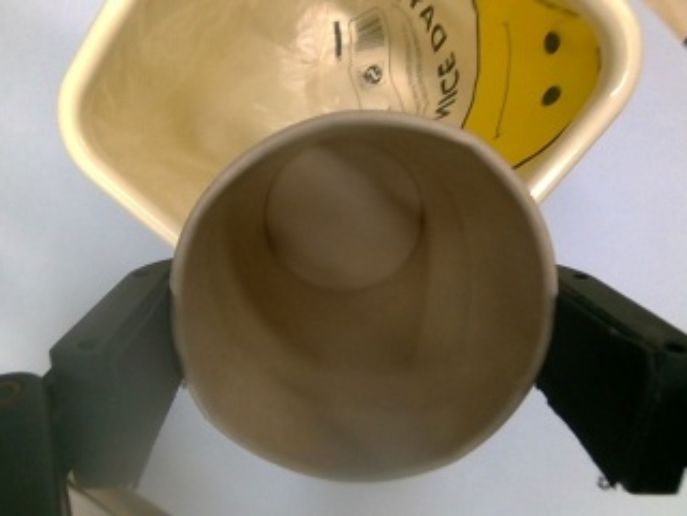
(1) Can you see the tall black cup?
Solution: no
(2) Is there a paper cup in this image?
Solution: yes
